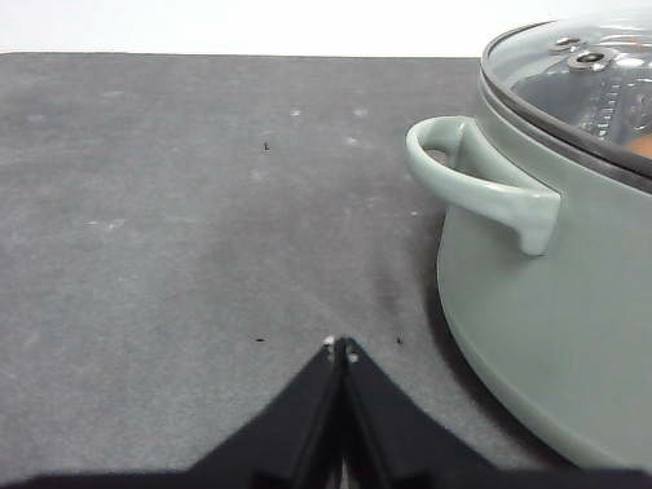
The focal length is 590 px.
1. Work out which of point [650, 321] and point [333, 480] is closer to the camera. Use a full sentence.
When point [650, 321] and point [333, 480] are compared by distance to the camera, the closer is point [333, 480].
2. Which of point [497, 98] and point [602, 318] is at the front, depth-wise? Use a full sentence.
Measured from the camera, the closer of point [497, 98] and point [602, 318] is point [602, 318].
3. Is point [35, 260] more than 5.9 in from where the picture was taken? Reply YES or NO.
YES.
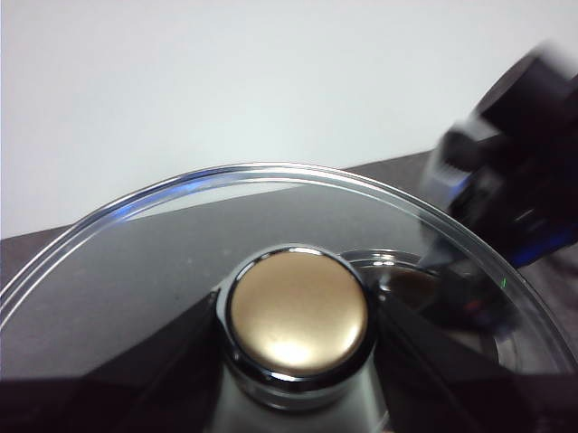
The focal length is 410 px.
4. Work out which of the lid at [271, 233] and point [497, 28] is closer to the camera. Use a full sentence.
When the lid at [271, 233] and point [497, 28] are compared by distance to the camera, the closer is the lid at [271, 233].
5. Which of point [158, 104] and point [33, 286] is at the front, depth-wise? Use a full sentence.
Measured from the camera, the closer of point [158, 104] and point [33, 286] is point [33, 286].
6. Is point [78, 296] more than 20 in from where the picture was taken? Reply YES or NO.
YES.
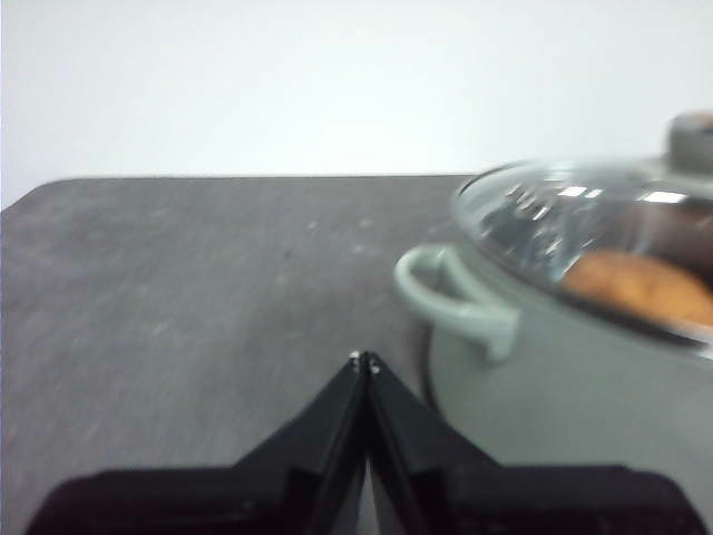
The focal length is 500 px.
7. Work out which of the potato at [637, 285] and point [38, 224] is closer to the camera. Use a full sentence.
When the potato at [637, 285] and point [38, 224] are compared by distance to the camera, the closer is the potato at [637, 285].
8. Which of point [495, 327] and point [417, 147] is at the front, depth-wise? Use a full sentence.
Measured from the camera, the closer of point [495, 327] and point [417, 147] is point [495, 327].
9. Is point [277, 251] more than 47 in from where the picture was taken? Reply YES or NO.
NO.
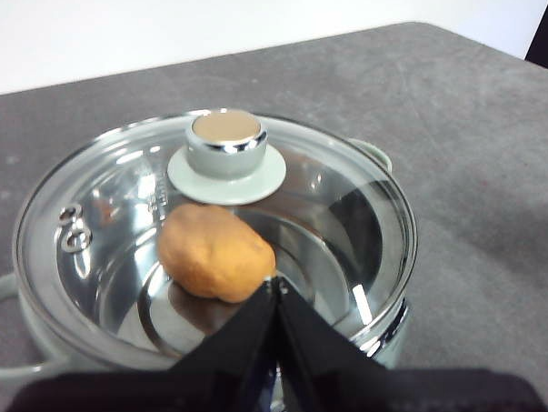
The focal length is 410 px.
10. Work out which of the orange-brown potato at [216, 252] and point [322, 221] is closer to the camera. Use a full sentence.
When the orange-brown potato at [216, 252] and point [322, 221] are compared by distance to the camera, the closer is the orange-brown potato at [216, 252].
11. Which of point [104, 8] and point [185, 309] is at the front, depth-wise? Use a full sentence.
Measured from the camera, the closer of point [104, 8] and point [185, 309] is point [185, 309].
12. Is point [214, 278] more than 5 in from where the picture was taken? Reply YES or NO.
YES.
